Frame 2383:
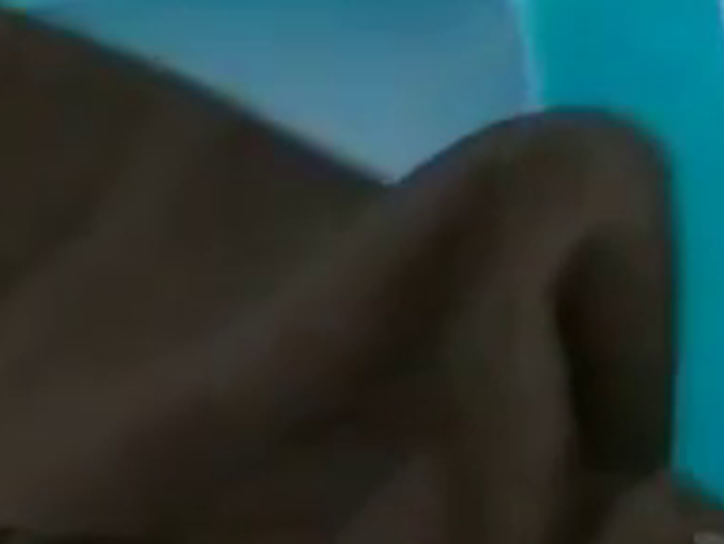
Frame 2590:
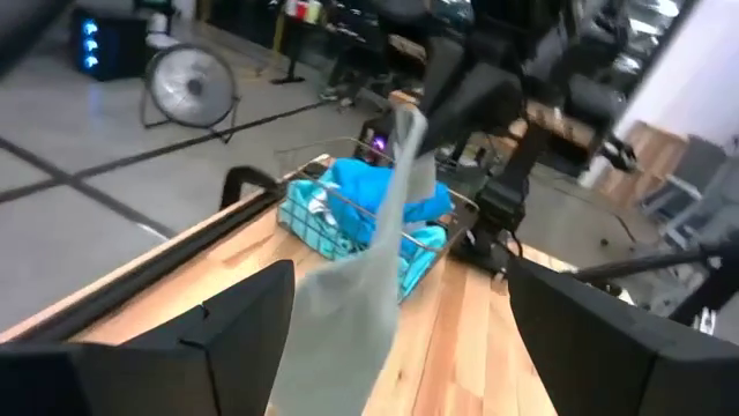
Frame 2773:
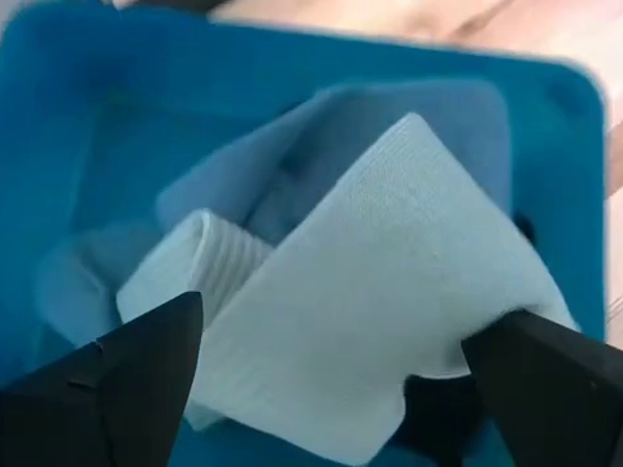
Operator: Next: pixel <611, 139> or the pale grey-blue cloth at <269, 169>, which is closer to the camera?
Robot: The pale grey-blue cloth at <269, 169>.
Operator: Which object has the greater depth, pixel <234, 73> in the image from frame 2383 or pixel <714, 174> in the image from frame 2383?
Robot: Pixel <234, 73> in the image from frame 2383.
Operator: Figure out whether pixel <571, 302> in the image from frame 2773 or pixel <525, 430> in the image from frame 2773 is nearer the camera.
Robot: Pixel <525, 430> in the image from frame 2773.
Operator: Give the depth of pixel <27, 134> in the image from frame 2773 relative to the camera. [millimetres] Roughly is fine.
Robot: 190 mm.
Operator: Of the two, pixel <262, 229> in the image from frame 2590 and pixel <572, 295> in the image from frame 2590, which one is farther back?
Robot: Pixel <262, 229> in the image from frame 2590.
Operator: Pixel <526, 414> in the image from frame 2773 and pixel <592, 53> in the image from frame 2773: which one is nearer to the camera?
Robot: Pixel <526, 414> in the image from frame 2773.
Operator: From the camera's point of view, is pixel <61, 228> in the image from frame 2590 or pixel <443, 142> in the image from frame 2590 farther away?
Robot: Pixel <61, 228> in the image from frame 2590.
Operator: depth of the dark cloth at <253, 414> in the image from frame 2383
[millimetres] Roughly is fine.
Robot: 184 mm.
